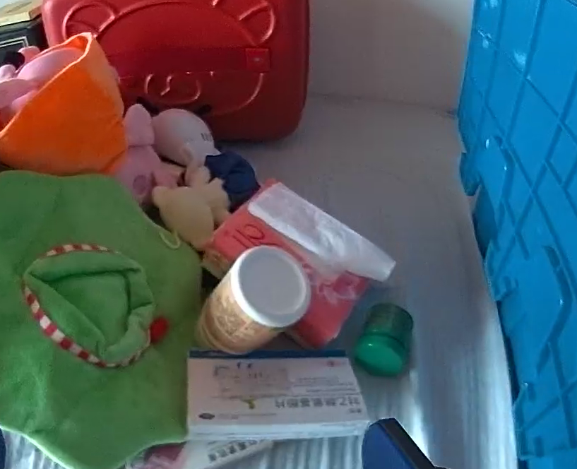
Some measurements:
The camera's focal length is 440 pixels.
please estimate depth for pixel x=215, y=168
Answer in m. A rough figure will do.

0.39 metres

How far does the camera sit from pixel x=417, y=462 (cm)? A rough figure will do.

9 centimetres

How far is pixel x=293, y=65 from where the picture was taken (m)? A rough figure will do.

0.46 metres

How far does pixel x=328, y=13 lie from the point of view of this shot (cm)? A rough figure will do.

56 centimetres

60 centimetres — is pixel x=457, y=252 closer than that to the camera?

yes

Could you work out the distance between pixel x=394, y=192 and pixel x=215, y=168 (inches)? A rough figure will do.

8 inches

